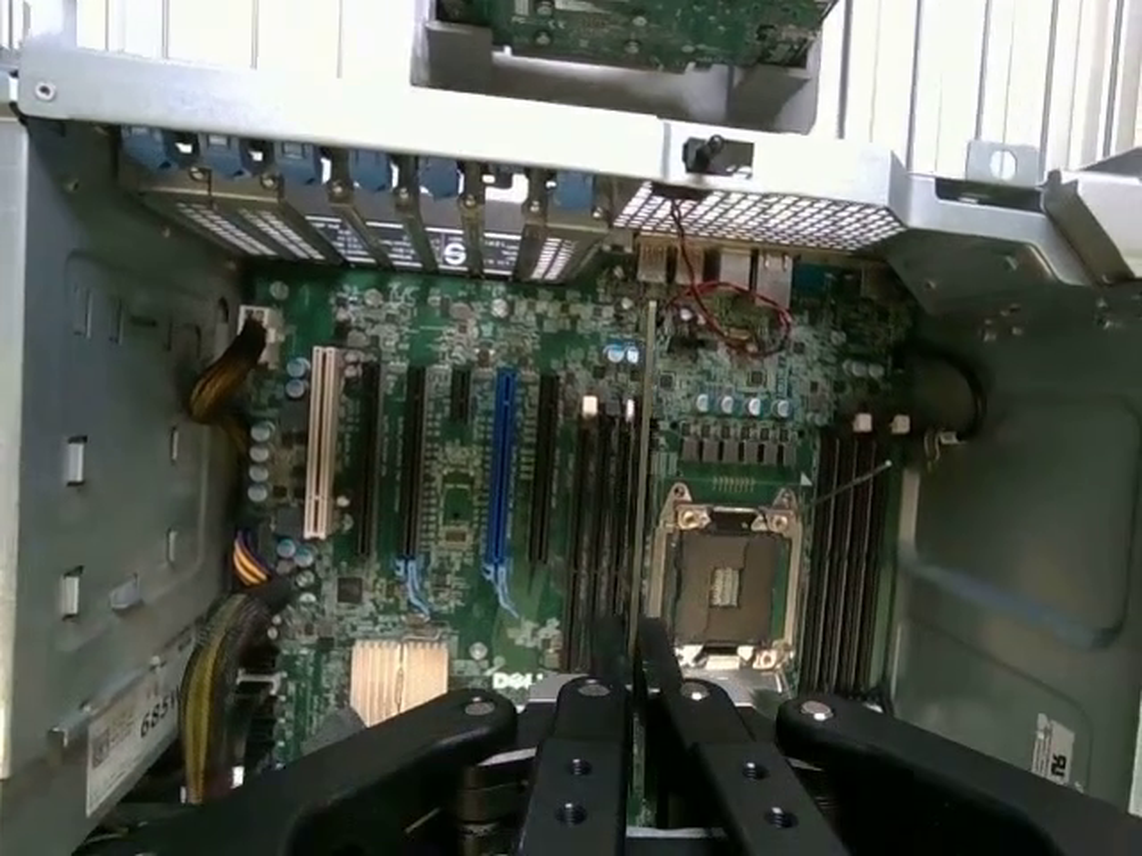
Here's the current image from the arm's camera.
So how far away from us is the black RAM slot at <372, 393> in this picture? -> 324 mm
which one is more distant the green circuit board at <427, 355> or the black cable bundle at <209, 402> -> the green circuit board
